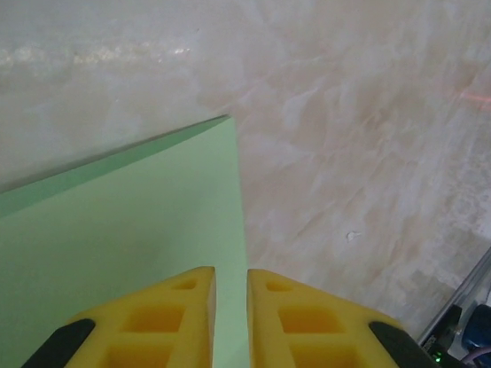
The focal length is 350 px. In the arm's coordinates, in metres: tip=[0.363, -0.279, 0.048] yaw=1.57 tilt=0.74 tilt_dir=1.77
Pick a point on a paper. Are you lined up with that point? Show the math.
Paper: pixel (58, 246)
Spot straight below the gripper: (174, 243)
Offset right in the image: about -0.034 m
Offset up in the image: about 0.013 m
Image right, in the arm's axes = (cos(yaw), sin(yaw)) = (cos(1.57), sin(1.57)) = (0.001, 1.000)
Image up, in the arm's axes = (-sin(yaw), cos(yaw)) = (-1.000, 0.001)
Move = offset right * image right + offset up * image up = -0.034 * (0.001, 1.000) + 0.013 * (-1.000, 0.001) = (-0.013, -0.034) m
Target = tip + move = (0.363, -0.279) + (-0.013, -0.034) = (0.350, -0.313) m
Distance to move = sqrt((-0.013)^2 + (-0.034)^2) = 0.036 m
Lined up (within 0.02 m)? 0.036 >= 0.02, so no
